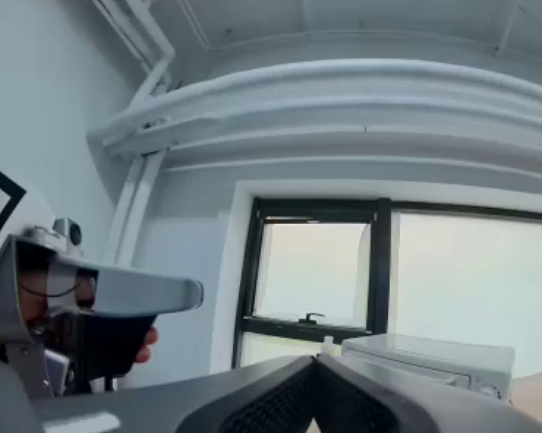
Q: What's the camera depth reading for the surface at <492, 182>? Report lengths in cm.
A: 94
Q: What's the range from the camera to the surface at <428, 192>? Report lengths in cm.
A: 110
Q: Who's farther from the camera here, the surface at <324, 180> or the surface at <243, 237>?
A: surface at <243, 237>
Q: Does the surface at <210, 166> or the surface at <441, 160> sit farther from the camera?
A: surface at <210, 166>
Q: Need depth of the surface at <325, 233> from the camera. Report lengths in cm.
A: 151
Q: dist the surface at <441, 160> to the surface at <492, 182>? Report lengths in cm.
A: 36
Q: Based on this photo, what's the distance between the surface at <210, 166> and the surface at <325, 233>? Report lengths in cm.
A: 94
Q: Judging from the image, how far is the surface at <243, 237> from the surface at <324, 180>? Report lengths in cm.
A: 66
